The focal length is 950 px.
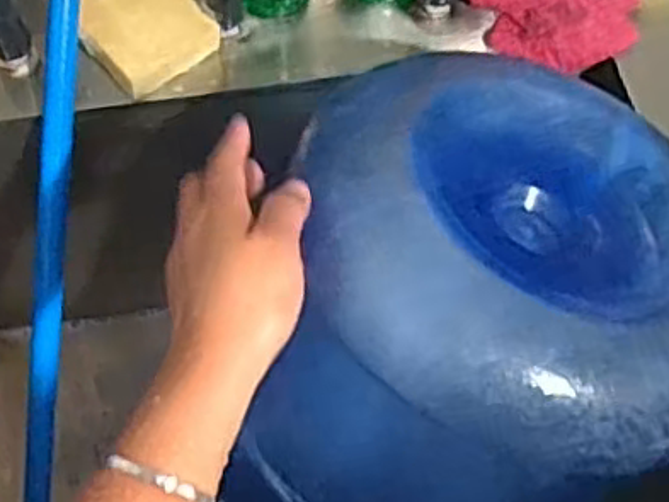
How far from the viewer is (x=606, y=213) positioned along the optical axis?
538mm

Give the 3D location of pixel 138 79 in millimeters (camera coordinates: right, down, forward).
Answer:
(-131, -115, 619)

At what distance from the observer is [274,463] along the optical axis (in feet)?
1.881

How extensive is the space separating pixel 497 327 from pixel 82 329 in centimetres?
59.2

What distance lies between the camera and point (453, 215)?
47.4 centimetres

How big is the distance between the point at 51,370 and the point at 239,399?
12.30 inches

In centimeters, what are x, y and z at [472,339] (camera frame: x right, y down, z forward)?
(6.0, 3.9, 44.3)

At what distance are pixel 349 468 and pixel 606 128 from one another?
0.794ft

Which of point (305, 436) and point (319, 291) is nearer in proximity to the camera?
point (319, 291)

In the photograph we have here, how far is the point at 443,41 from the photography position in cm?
70.6

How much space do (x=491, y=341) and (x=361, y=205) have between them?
87mm

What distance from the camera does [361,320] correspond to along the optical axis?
0.461 metres

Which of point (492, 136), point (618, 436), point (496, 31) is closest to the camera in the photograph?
point (618, 436)

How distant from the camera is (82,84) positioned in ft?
2.092

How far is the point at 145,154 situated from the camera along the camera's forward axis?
0.716 metres

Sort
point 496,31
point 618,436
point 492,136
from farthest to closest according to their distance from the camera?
point 496,31, point 492,136, point 618,436

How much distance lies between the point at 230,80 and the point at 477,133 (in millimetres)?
229

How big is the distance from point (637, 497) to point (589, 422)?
415 mm

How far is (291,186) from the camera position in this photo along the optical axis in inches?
18.30

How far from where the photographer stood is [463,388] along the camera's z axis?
44.3cm

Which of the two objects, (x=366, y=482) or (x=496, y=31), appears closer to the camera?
(x=366, y=482)

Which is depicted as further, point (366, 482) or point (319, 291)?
point (366, 482)

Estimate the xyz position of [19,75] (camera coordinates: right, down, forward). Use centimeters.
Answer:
(-22.1, -12.3, 64.1)
